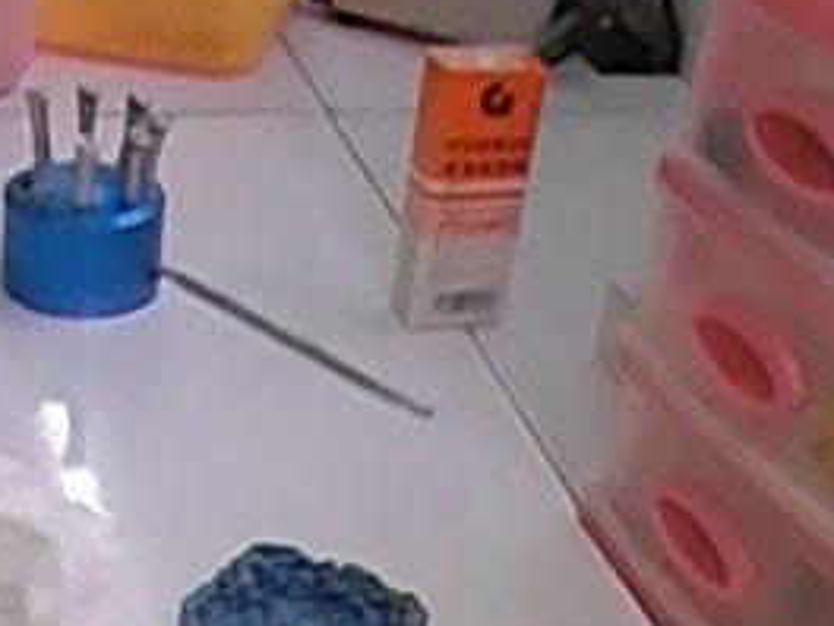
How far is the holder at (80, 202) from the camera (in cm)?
69.9
